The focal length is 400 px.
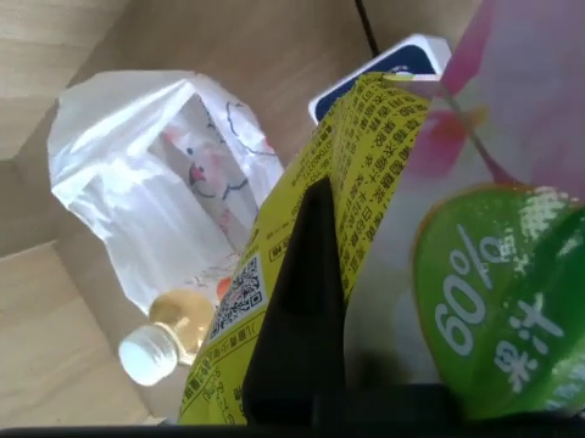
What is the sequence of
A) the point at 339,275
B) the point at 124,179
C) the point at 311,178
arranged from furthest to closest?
the point at 124,179
the point at 311,178
the point at 339,275

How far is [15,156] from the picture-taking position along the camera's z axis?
24.84 inches

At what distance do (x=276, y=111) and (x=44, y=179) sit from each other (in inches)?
17.32

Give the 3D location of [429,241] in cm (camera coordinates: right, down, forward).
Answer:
(2.2, 0.4, 6.1)

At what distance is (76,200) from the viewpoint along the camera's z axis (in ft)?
1.345

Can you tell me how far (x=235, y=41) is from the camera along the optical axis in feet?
1.210

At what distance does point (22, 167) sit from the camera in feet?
2.084

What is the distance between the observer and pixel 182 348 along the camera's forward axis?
294 millimetres

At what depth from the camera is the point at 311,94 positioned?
0.342 meters

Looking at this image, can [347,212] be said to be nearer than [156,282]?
Yes

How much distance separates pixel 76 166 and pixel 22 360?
37.6 cm

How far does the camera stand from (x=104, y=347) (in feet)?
2.128

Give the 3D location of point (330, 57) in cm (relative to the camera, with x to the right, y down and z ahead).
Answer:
(3.2, -13.2, 32.2)

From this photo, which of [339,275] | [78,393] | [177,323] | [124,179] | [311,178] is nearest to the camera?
[339,275]

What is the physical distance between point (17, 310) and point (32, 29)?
39.1 cm

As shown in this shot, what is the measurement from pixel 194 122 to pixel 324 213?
0.346 metres

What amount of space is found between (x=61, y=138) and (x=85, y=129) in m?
0.031

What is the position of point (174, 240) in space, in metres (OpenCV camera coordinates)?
(-0.131, 0.024, 0.454)

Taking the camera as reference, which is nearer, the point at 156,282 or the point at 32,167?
the point at 156,282

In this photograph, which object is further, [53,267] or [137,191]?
[53,267]

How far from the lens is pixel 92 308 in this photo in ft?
2.135

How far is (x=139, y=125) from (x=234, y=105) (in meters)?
0.079

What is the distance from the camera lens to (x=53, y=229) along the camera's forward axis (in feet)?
2.091
